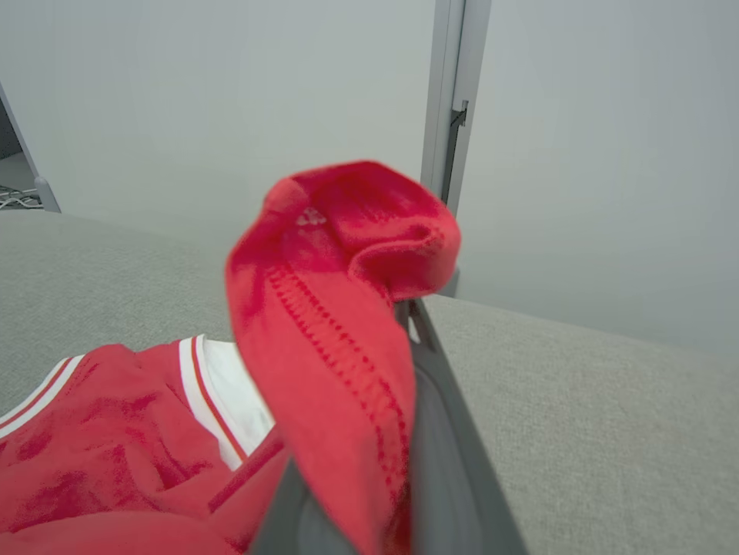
Query: Camera distance of the spot at pixel (x=723, y=283) (millimetres)? Reply in plain English.
Result: 479 millimetres.
Query: Say the depth of the spot at pixel (x=270, y=40). Use millimetres. Reply in plain English.
Result: Estimated at 559 millimetres.
Query: Camera distance of the spot at pixel (x=642, y=520) (millimetres)? Reply in plain English.
Result: Roughly 192 millimetres from the viewpoint.
